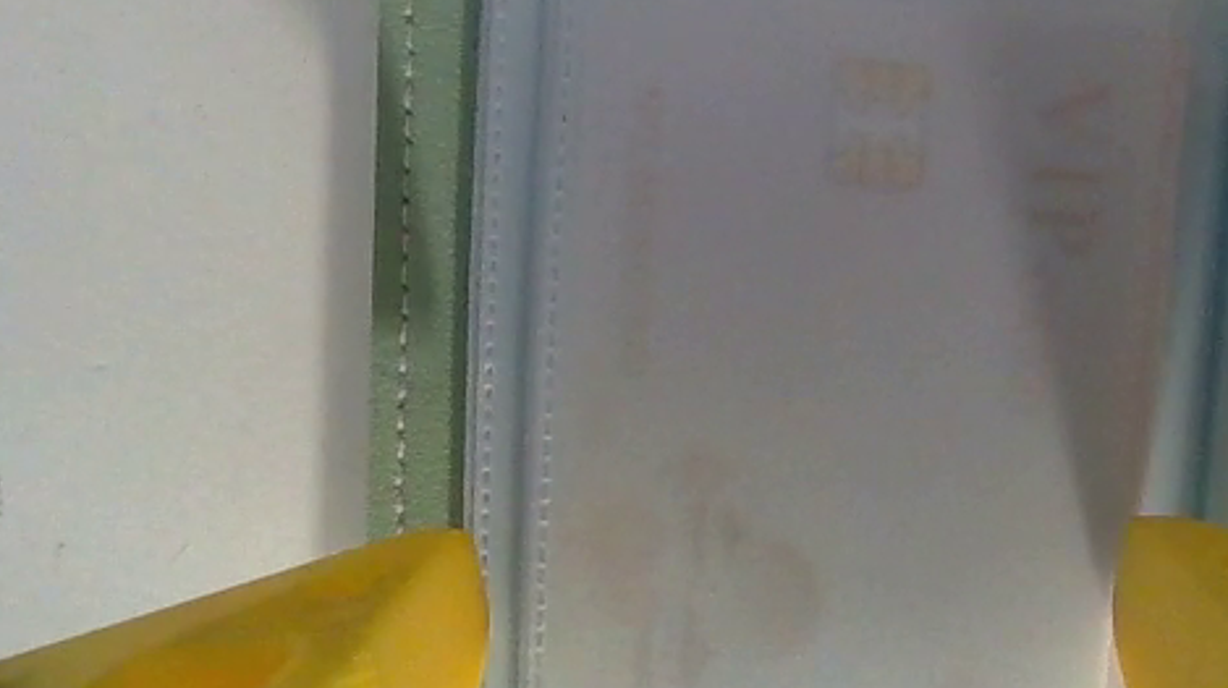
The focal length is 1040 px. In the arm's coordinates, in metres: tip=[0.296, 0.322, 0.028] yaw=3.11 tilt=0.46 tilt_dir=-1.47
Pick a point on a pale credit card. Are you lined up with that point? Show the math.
Pale credit card: pixel (826, 344)
Going straight down, the gripper lands at: (794, 580)
Gap right in the picture ≈ 0.003 m
Gap up in the picture ≈ 0.022 m
Picture right, in the arm's axes = (cos(yaw), sin(yaw)) = (cos(3.11), sin(3.11)) = (-1.000, 0.032)
Picture up, in the arm's axes = (-sin(yaw), cos(yaw)) = (-0.032, -1.000)
Move = gap right × picture right + gap up × picture up = 0.003 × (-1.000, 0.032) + 0.022 × (-0.032, -1.000) = (-0.004, -0.022) m
Goal = tip + move = (0.296, 0.322) + (-0.004, -0.022) = (0.292, 0.300) m
Distance to move = √((-0.004)² + (-0.022)²) = 0.022 m
Lined up (within 0.02 m)? 0.022 ≥ 0.02, so no
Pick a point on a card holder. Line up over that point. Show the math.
Card holder: pixel (420, 215)
Going straight down, the gripper lands at: (794, 580)
Gap right in the picture ≈ -0.037 m
Gap up in the picture ≈ 0.034 m
Picture right, in the arm's axes = (cos(yaw), sin(yaw)) = (cos(3.11), sin(3.11)) = (-1.000, 0.032)
Picture up, in the arm's axes = (-sin(yaw), cos(yaw)) = (-0.032, -1.000)
Move = gap right × picture right + gap up × picture up = -0.037 × (-1.000, 0.032) + 0.034 × (-0.032, -1.000) = (0.036, -0.035) m
Goal = tip + move = (0.296, 0.322) + (0.036, -0.035) = (0.332, 0.287) m
Distance to move = √(0.036² + (-0.035)²) = 0.050 m
Lined up to begin with (within 0.02 m)? 0.050 ≥ 0.02, so no
